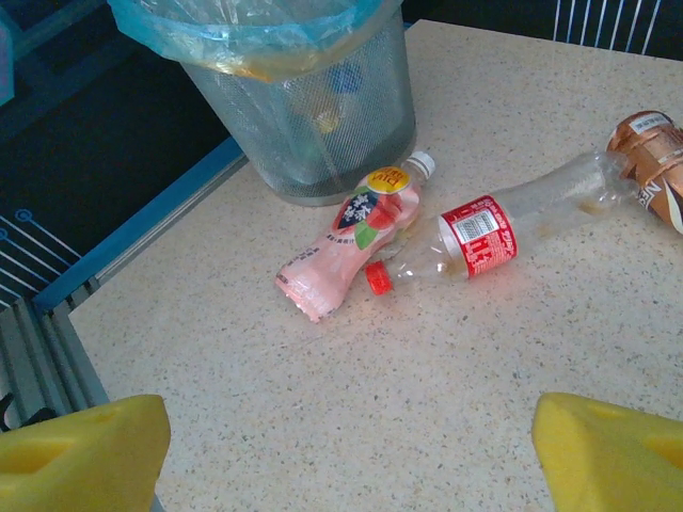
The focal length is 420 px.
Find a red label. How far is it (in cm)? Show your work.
Location: (480, 224)
Opposite edges: (468, 203), (496, 264)
Apparent size = √((496 - 468)² + (264 - 203)²) = 67 px
Physical size ≈ 5.8 cm
Depth = focal length · physical size / apparent size = 420 · 5.8 / 67 = 36.4 cm
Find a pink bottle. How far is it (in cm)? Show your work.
Location: (382, 205)
Opposite edges: (339, 209), (380, 247)
Apparent size = √((380 - 339)² + (247 - 209)²) = 56 px
Physical size ≈ 5.3 cm
Depth = focal length · physical size / apparent size = 420 · 5.3 / 56 = 39.8 cm
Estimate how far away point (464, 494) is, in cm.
29.4
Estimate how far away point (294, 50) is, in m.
0.326
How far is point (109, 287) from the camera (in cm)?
54.1
